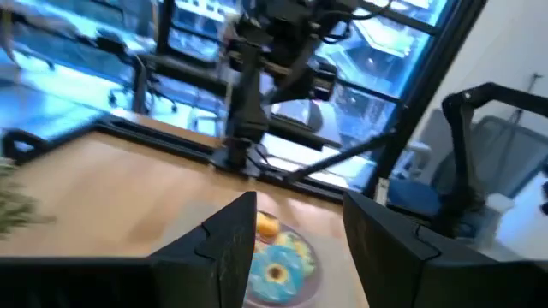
the point at (390, 132) z distance from camera = 69.7 cm.
true distance the point at (390, 132) to the point at (21, 98) = 304.8 cm.
far object the point at (83, 59) vs the point at (40, 105) = The point at (83, 59).
distance camera to the point at (180, 248) = 6.3 cm.
